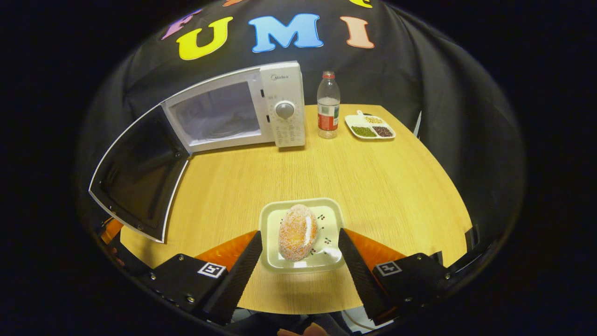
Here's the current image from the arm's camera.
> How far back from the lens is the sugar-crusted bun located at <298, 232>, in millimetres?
The depth is 206 millimetres.
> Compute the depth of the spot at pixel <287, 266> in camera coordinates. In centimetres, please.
19.8 centimetres.
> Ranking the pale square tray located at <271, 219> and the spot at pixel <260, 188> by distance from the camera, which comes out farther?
The spot at pixel <260, 188> is the more distant one.
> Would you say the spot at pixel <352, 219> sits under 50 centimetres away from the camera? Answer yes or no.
Yes.
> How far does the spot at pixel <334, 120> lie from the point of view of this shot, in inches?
Looks like 15.2 inches.
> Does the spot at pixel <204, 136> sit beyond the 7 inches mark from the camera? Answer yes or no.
Yes.
